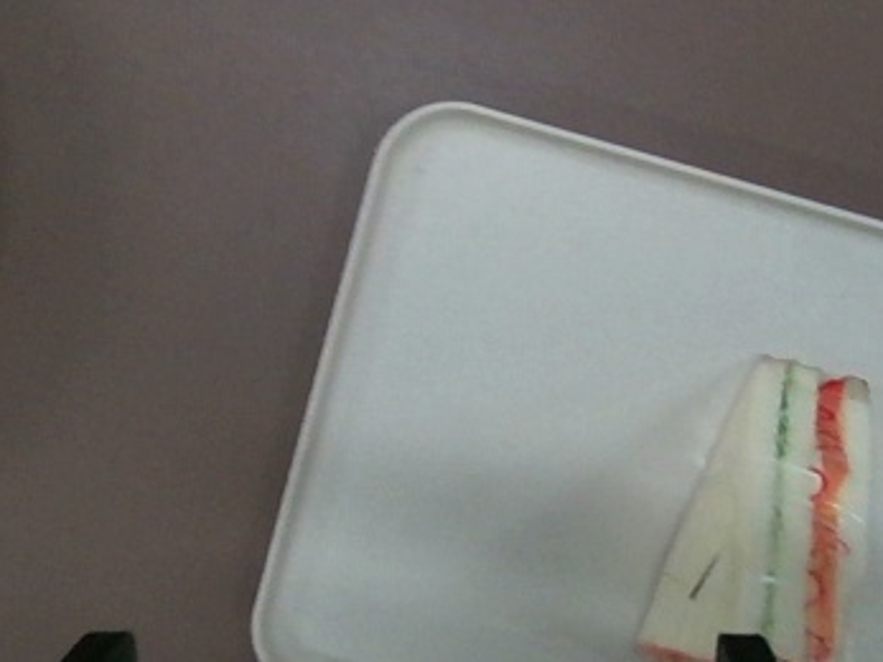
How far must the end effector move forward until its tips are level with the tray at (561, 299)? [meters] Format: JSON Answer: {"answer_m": 0.264}
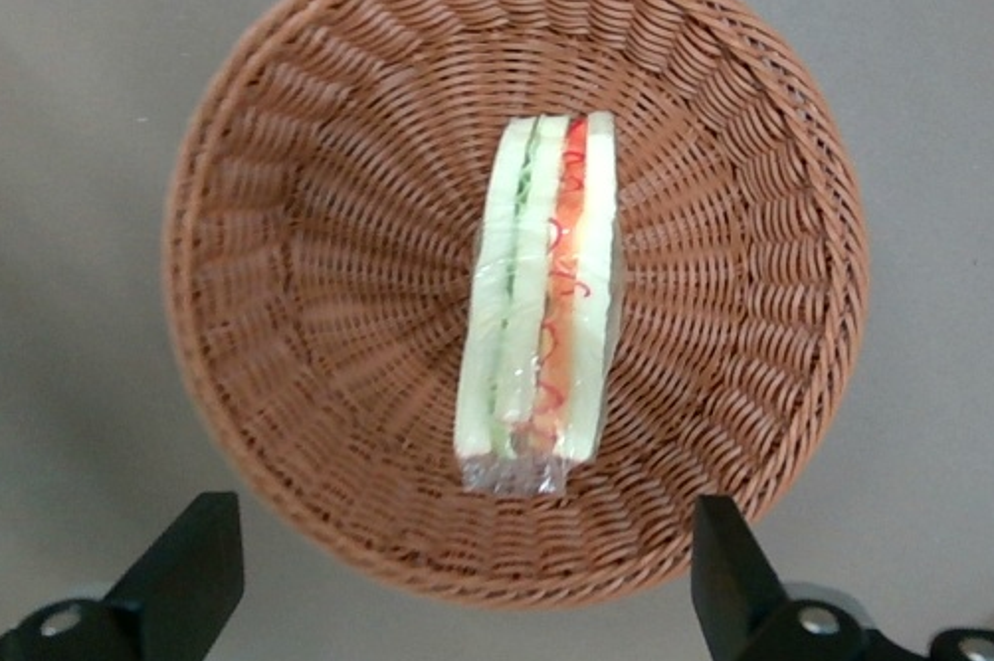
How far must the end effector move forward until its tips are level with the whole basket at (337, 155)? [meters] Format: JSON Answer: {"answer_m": 0.208}
